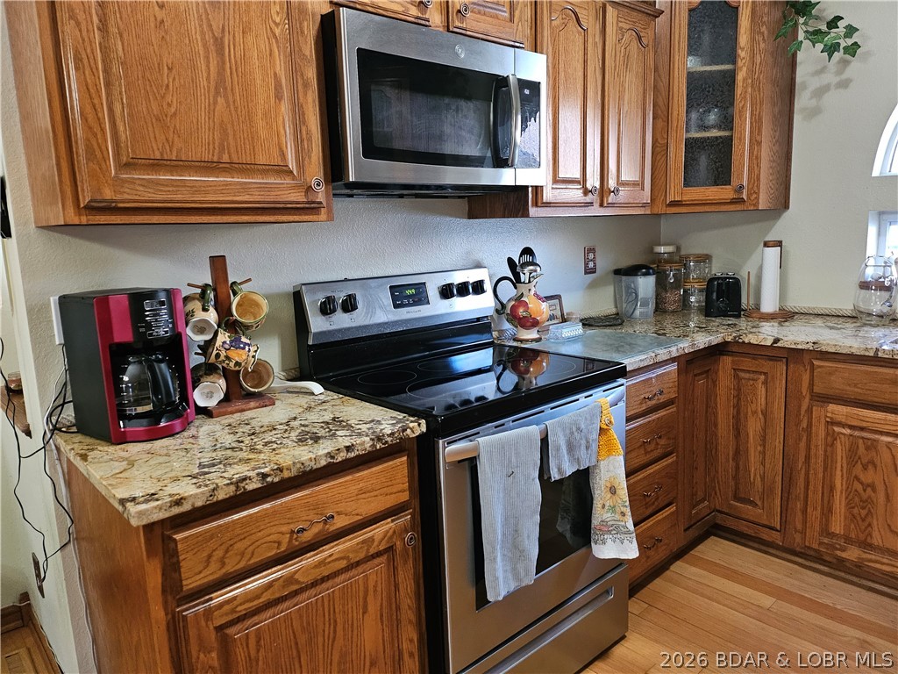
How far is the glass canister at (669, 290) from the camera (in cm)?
310.1
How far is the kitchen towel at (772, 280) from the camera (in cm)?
277.5
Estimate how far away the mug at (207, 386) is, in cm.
161.7
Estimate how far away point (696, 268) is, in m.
2.977
